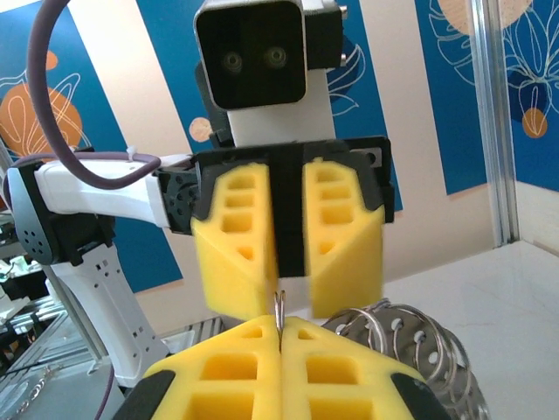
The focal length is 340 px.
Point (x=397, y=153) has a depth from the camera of 75.9 cm.
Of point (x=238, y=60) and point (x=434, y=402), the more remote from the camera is point (x=238, y=60).
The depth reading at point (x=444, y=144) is 76.2 cm.
